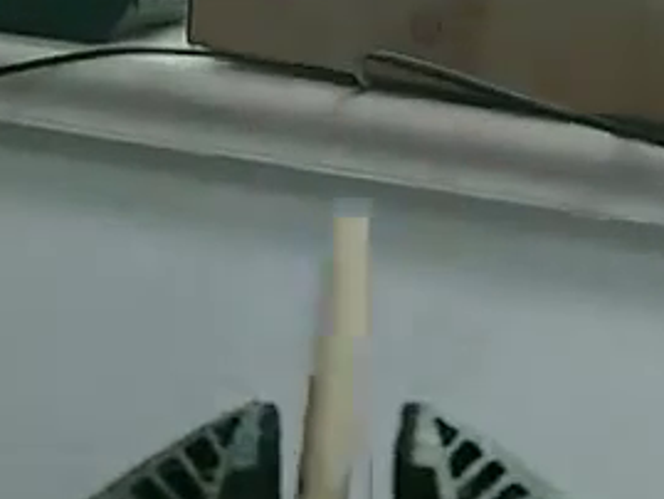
| distance from camera to the surface at <435, 230> | 15.3 inches. |
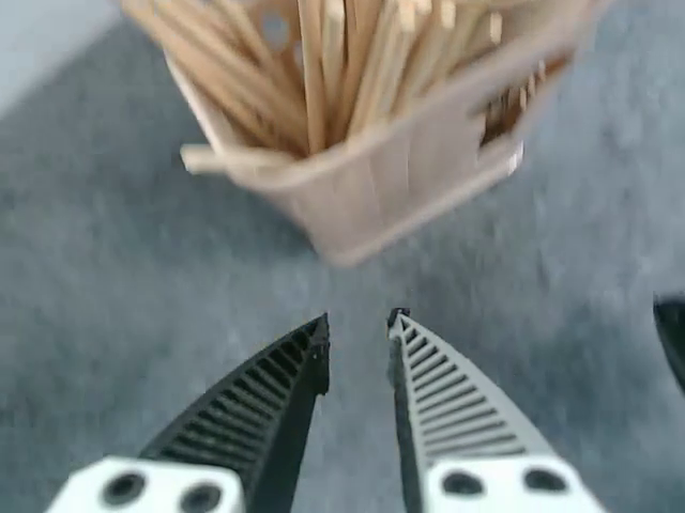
| distance from camera to the surface at <80, 262> | 12.9 inches. |
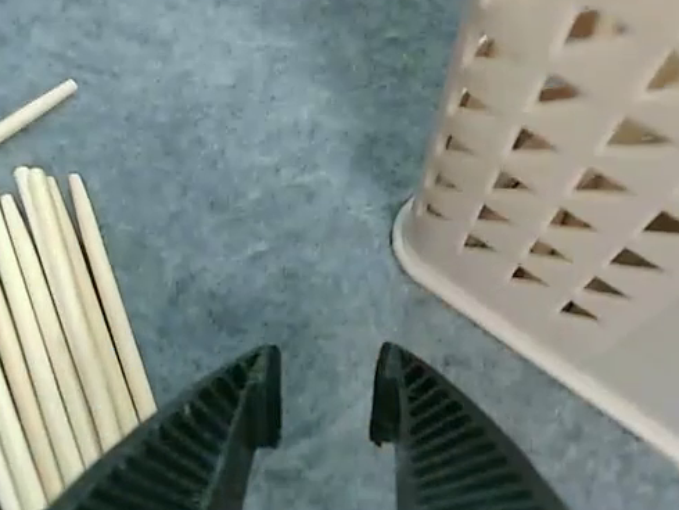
| distance from camera to the surface at <671, 312> | 5.6 inches. |
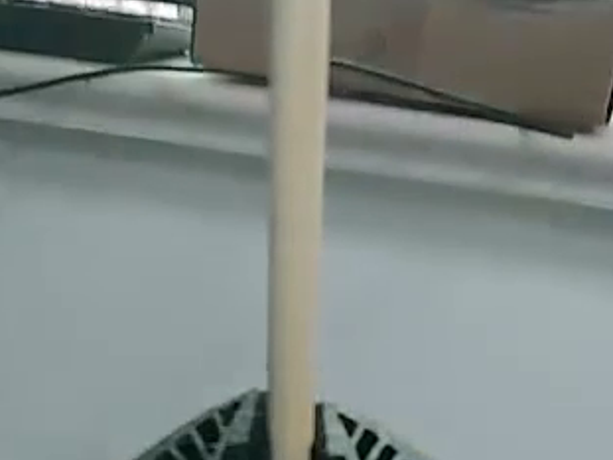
| distance from camera to the surface at <430, 8> | 13.6 inches. |
